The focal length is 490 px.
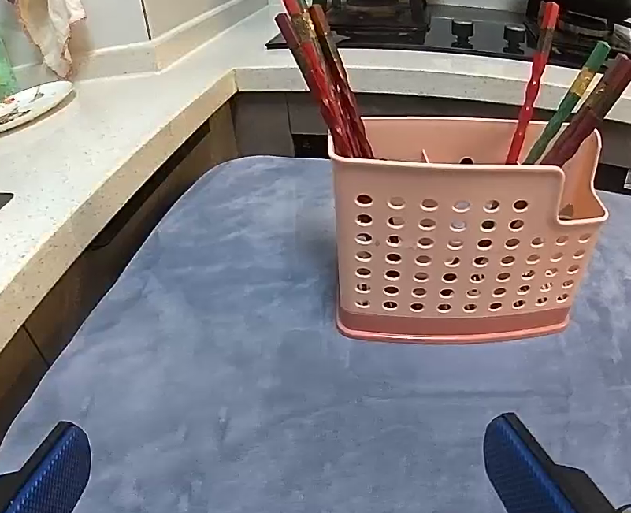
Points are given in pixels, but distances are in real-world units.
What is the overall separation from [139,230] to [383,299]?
31.7 centimetres

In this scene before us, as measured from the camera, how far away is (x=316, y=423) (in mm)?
298

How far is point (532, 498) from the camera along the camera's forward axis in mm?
84

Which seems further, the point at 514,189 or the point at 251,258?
the point at 251,258

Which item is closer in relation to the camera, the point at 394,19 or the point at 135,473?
the point at 135,473

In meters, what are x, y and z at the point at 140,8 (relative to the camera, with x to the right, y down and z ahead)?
(-0.277, -0.409, 0.680)

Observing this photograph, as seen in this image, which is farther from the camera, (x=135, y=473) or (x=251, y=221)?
(x=251, y=221)

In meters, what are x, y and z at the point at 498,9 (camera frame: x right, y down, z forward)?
(0.457, -0.610, 1.025)

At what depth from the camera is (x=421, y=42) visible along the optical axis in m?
0.755

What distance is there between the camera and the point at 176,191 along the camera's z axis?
59.7 centimetres

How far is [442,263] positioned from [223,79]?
52.1 cm

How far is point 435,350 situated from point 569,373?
104 millimetres

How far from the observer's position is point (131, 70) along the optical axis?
747mm

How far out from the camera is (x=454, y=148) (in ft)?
1.032

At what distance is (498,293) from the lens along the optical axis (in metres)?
0.318

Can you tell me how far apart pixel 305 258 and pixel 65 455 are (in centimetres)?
34.1

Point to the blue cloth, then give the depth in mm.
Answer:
(250, 396), 316 mm

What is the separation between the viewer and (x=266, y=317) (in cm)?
37.4
